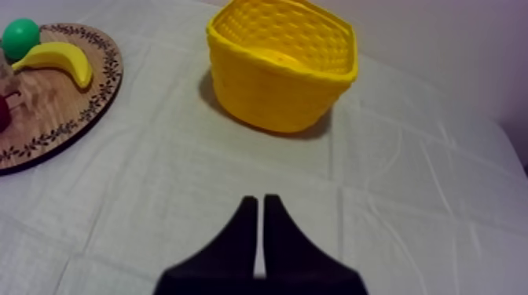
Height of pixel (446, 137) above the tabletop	0.0 inches.
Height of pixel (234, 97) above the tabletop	1.4 inches.
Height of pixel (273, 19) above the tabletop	2.4 inches.
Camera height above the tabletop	10.1 inches.
